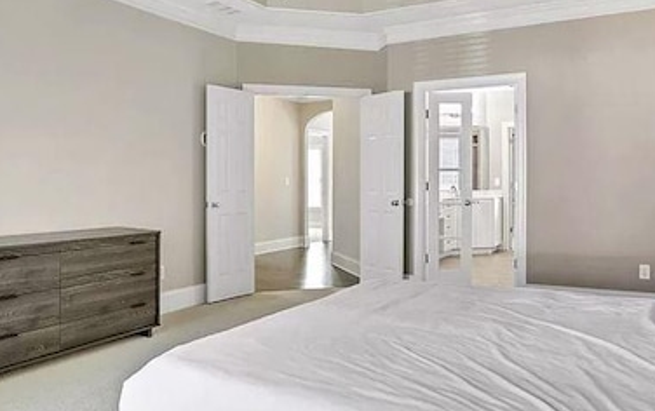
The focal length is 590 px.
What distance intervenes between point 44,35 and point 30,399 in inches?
94.1

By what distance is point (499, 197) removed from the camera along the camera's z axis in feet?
29.7

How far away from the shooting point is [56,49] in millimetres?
4045

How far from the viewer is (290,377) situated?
1.63 metres

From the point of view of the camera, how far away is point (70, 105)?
4.17 meters

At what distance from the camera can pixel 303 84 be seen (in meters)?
5.80

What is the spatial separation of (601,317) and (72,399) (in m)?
2.50

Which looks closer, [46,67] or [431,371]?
[431,371]

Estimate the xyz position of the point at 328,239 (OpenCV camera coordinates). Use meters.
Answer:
(0.01, 0.62, 10.86)

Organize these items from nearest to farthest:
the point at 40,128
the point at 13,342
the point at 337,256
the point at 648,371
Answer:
the point at 648,371
the point at 13,342
the point at 40,128
the point at 337,256

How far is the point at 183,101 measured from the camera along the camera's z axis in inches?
204

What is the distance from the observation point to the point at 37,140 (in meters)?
3.94

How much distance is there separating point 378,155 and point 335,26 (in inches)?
51.6

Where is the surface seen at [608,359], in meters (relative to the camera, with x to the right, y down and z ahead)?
(0.86, 0.47, 1.83)

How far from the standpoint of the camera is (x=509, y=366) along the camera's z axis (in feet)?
5.78

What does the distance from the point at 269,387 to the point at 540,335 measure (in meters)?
1.08

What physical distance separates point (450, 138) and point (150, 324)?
133 inches

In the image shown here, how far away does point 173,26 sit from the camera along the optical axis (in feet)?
16.5

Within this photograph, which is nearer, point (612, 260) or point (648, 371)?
point (648, 371)

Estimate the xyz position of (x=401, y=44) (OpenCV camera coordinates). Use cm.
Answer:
(71, -156, 573)

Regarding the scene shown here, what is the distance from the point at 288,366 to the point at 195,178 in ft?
12.6

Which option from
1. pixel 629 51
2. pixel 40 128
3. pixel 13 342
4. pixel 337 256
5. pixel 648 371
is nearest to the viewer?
pixel 648 371

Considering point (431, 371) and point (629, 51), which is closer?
point (431, 371)
